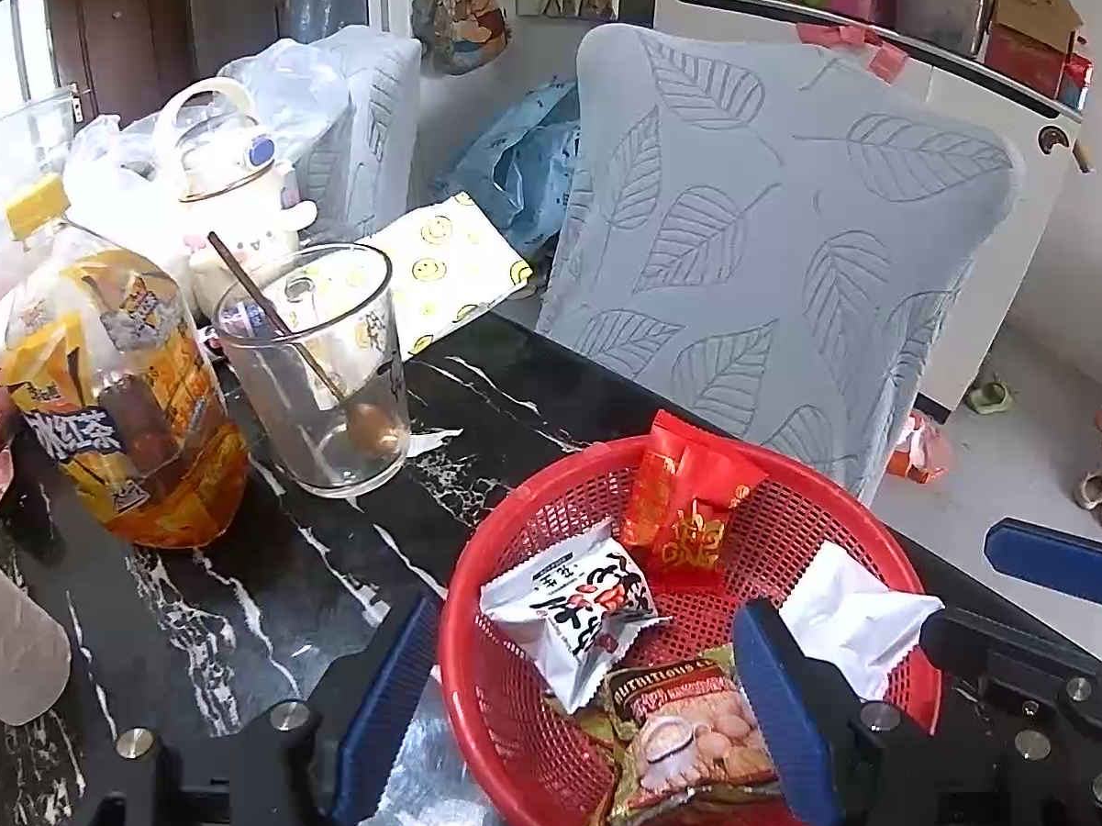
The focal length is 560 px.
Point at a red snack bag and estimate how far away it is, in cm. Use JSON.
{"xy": [688, 508], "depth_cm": 22.1}
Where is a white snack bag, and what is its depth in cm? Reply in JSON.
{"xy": [573, 614], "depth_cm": 19.1}
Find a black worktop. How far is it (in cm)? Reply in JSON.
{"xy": [289, 573], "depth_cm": 24.4}
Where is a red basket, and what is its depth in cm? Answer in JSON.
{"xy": [482, 719], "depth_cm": 15.6}
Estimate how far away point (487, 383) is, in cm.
34.2
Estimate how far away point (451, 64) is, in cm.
147.5
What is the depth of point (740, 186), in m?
0.466
